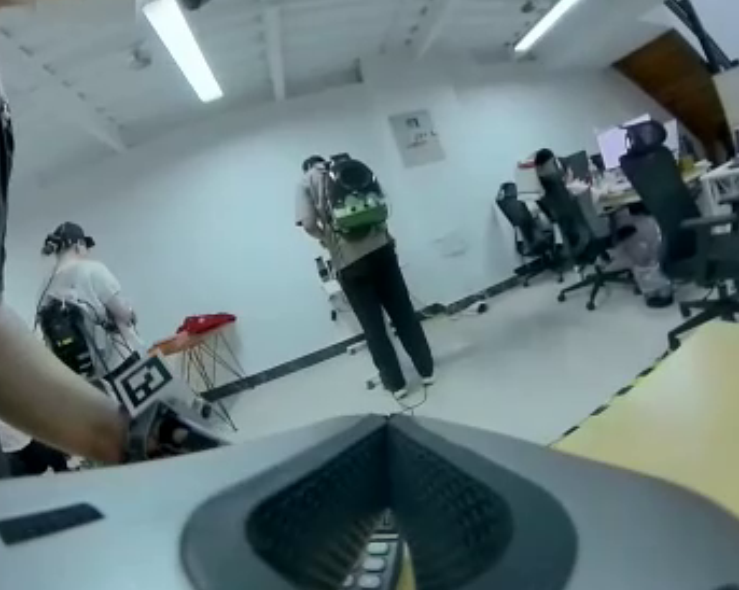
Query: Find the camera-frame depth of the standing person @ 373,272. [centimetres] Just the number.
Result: 185.3
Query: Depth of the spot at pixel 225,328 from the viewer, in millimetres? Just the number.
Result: 3096
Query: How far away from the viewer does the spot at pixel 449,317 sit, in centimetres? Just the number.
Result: 321.5
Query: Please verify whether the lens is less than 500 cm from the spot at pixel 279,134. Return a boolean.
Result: True
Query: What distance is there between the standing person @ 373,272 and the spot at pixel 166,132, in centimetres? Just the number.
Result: 276.6
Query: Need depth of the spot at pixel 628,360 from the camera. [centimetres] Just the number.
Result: 139.0
